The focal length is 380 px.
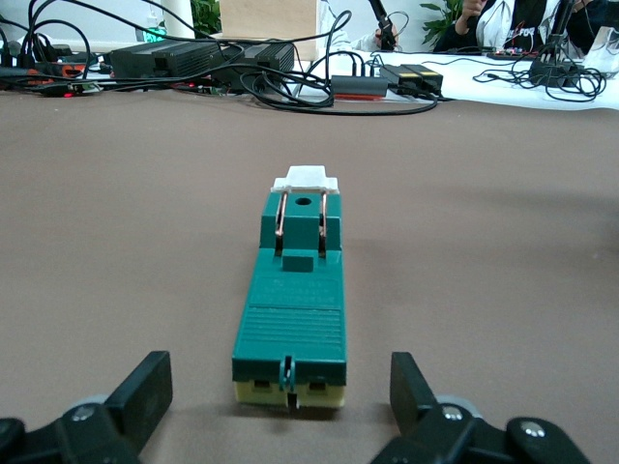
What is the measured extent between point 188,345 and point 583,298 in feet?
0.707

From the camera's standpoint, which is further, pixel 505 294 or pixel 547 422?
pixel 505 294

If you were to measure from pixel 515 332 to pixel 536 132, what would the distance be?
373 millimetres

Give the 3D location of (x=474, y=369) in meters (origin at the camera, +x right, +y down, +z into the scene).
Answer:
(0.073, 0.060, 0.169)

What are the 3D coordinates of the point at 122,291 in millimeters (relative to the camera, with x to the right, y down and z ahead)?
(-106, 31, 209)

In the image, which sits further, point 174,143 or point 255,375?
point 174,143

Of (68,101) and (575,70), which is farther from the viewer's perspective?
(575,70)

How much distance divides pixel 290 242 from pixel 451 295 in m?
0.096

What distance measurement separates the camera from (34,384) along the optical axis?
15.9 centimetres

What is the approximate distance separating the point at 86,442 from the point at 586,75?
3.118 ft

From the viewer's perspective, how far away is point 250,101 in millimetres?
572

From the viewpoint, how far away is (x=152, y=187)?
0.319 metres

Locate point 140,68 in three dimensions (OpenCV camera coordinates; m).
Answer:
(-0.299, -0.293, 0.647)

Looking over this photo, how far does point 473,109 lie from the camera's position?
55.5cm

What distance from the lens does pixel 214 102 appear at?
1.846 feet

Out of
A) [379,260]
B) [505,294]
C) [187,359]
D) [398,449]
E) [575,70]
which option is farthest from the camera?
[575,70]

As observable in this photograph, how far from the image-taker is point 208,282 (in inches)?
8.52

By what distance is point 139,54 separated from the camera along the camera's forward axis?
637 mm

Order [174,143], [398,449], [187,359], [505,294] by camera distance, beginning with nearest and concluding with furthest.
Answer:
[398,449]
[187,359]
[505,294]
[174,143]

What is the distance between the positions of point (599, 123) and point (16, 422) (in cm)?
65.4

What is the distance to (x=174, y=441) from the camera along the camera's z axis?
13.9cm

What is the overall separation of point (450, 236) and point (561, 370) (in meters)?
0.112

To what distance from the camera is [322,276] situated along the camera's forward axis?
0.175m
